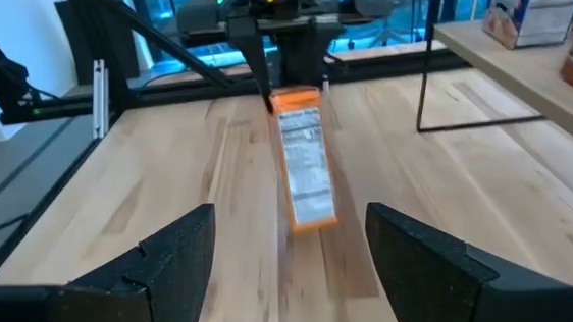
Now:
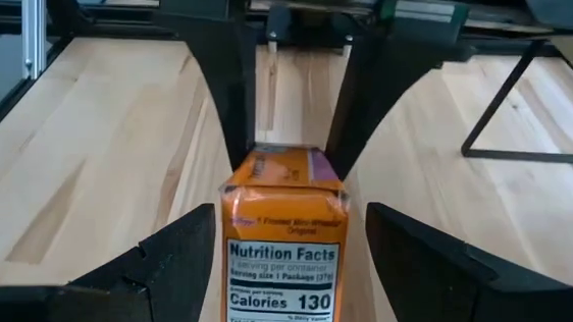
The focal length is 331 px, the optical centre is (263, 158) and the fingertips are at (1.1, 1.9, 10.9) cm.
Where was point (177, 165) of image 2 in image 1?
[210, 169]
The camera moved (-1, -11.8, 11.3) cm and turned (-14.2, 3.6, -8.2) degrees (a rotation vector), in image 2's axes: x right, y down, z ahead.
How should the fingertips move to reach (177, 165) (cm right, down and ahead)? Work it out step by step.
In image 1: (210, 169)
Lens distortion: small
Corrected for the turn = (210, 169) rotated by (14.2, -3.6, 8.2) degrees = (192, 76)
Parallax in y = 76 − 165 = -89 px
Pixels from centre = 76 − 158 = -82 px
Depth = (focal length × move down − pixels from centre × move ahead) / parallax = (331 × (-11.8) − (-82) × 11.3) / (-89) = (-3905.8 − (-926.6)) / (-89) = -2979.2 / (-89) = 33.5 cm
Right of the camera = (x − centre x) × depth / focal length = (177 − 263) × 33.5 / 331 = -8.7 cm
Down from the camera = (y − centre y) × depth / focal length = (165 − 158) × 33.5 / 331 = 0.7 cm
Offset = (right, down, depth) − fingertips = (-8.7, 0.7, 33.5) − (1.1, 1.9, 10.9) = (-9.8, -1.2, 22.6) cm
Would the fingertips close on that exact spot? no
